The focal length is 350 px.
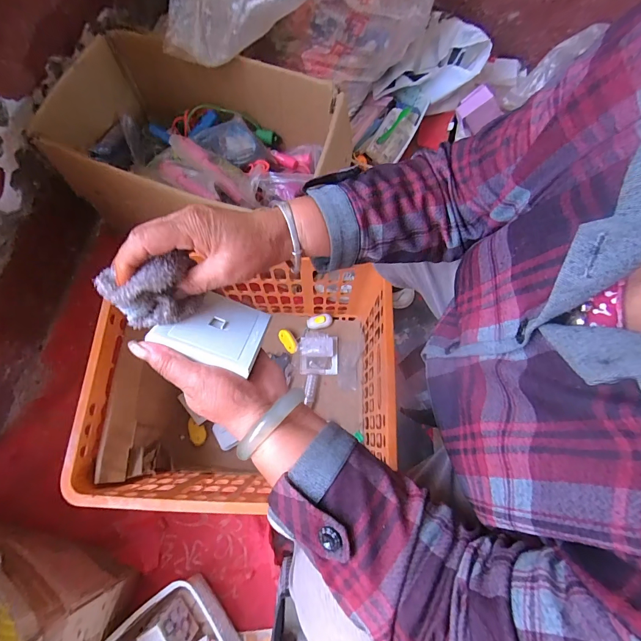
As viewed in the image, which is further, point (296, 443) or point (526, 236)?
point (296, 443)

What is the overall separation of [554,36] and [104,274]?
4.400ft

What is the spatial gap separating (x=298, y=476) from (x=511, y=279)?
0.21m

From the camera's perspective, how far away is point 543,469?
20.4 centimetres

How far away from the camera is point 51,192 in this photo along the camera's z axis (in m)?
0.78

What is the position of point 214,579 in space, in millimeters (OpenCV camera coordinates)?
(-214, 522, 697)

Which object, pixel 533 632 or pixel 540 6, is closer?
pixel 533 632

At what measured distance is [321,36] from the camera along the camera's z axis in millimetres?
748

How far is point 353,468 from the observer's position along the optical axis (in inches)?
10.55

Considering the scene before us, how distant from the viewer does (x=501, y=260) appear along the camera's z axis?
0.27 metres

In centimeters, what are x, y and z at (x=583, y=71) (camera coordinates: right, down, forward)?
(16.7, -15.8, 22.1)

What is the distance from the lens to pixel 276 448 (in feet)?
0.88

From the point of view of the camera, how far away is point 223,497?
1.621 ft

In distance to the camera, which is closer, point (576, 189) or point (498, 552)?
point (576, 189)

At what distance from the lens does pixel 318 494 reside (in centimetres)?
25.3

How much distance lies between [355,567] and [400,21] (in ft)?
3.09

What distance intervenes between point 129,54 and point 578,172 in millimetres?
968

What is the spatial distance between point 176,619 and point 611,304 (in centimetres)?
79.7

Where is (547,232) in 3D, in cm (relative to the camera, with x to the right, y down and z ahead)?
(14.6, -5.7, 22.4)

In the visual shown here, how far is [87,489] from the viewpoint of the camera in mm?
495

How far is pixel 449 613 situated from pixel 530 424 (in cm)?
13.2

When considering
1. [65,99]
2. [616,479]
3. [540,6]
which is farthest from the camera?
[540,6]

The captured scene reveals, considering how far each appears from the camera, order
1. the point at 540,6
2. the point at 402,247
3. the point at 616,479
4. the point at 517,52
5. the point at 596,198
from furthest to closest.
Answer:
the point at 517,52 > the point at 540,6 > the point at 402,247 > the point at 596,198 > the point at 616,479
